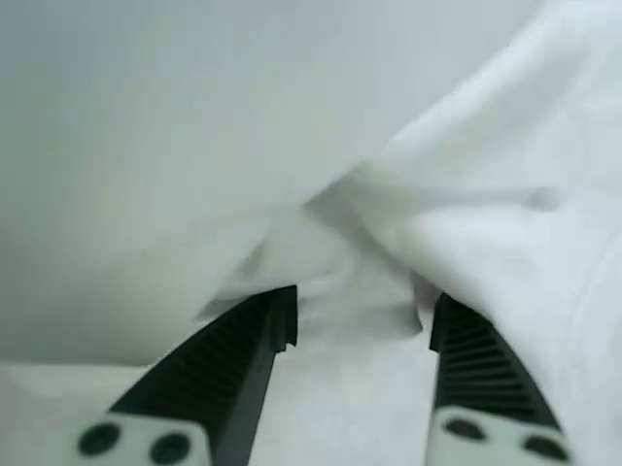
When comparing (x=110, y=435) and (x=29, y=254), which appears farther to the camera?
(x=29, y=254)

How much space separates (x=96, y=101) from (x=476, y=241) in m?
0.10

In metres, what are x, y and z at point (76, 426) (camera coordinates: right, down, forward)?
(-0.041, 0.033, 0.074)

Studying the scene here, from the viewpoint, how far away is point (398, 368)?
0.13m

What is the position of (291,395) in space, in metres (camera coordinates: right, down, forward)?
(-0.009, 0.049, 0.132)

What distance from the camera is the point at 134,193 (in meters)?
0.12

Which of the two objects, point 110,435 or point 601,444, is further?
point 601,444

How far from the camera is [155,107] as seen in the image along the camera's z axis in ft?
0.36

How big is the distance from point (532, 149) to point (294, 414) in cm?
10.1

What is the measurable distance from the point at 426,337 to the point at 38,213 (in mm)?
111

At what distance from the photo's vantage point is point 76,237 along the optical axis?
0.384 feet

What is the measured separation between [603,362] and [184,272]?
12.3cm

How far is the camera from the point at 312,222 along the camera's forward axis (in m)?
0.12

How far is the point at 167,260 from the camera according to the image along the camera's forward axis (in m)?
0.12

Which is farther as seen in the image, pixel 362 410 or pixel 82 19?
pixel 362 410

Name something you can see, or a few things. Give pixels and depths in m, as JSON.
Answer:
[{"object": "white shirt", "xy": [466, 223], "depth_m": 0.116}]

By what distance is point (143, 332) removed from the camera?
0.13 meters

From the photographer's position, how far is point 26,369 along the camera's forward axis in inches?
5.15
